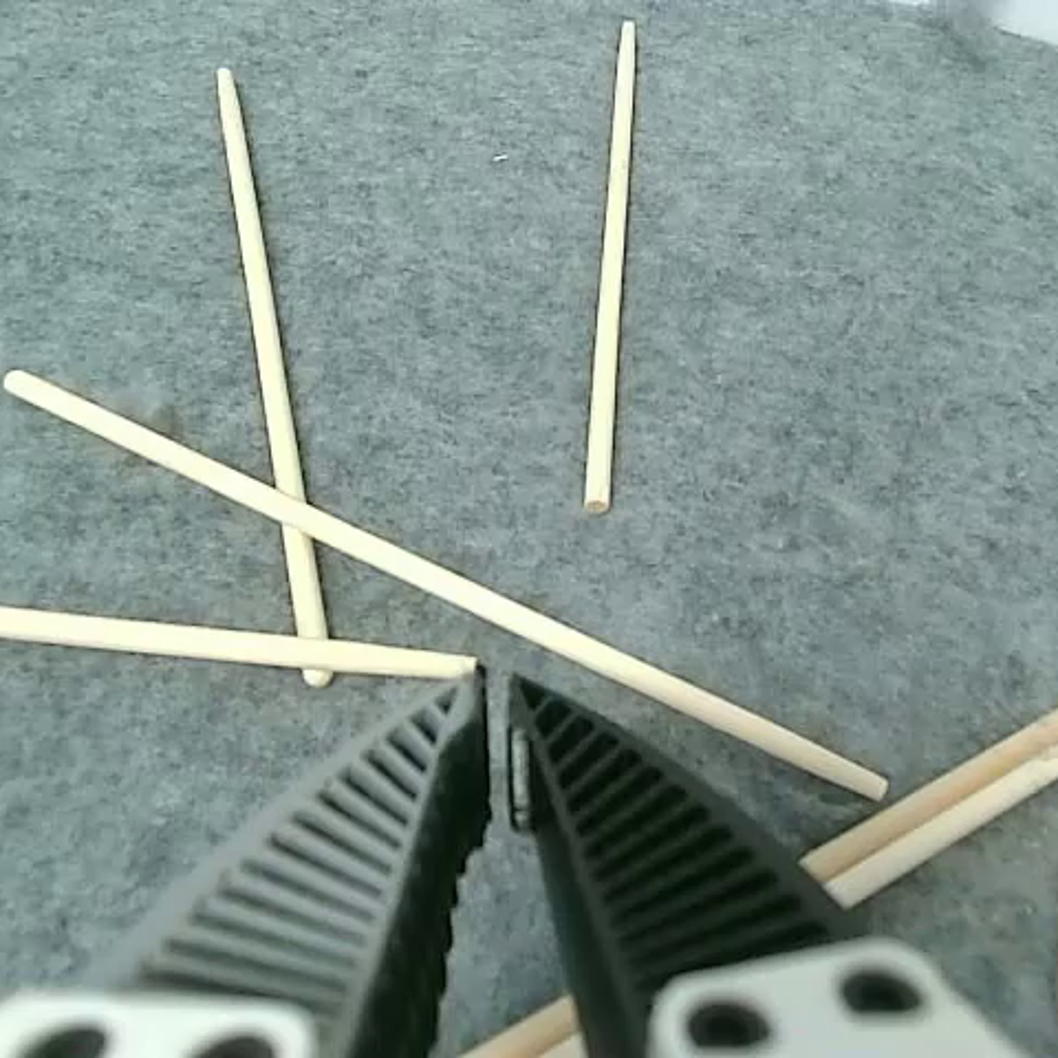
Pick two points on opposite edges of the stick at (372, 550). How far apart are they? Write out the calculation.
Physical size ~ 20.2 cm
Endpoints: (5, 378), (883, 790)
Apparent size = sqrt((883 - 5)**2 + (790 - 378)**2) = 970 px
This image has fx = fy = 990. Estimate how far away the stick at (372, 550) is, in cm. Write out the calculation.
Distance from the camera = focal length * physical size / apparent size = 990 * 20.2 / 970 = 20.6 cm
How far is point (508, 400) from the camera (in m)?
0.231
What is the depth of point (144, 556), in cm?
19.8
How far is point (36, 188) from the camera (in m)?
0.248
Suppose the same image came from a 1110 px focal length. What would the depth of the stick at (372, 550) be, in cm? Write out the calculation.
Distance from the camera = focal length * physical size / apparent size = 1110 * 20.2 / 970 = 23.1 cm
